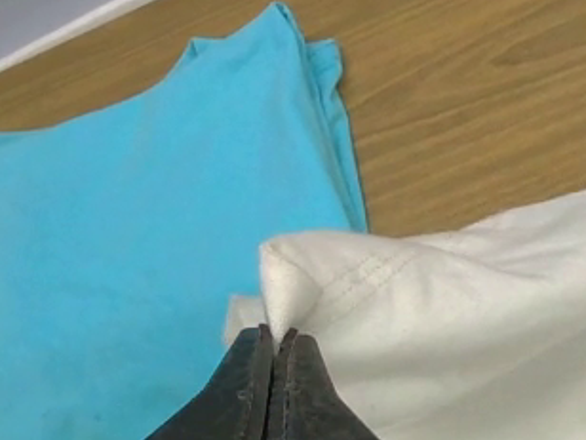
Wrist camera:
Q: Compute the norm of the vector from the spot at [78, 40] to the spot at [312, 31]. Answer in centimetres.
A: 16.0
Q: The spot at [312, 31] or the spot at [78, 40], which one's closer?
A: spot at [312, 31]
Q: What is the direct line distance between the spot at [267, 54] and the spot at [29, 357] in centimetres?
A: 18.7
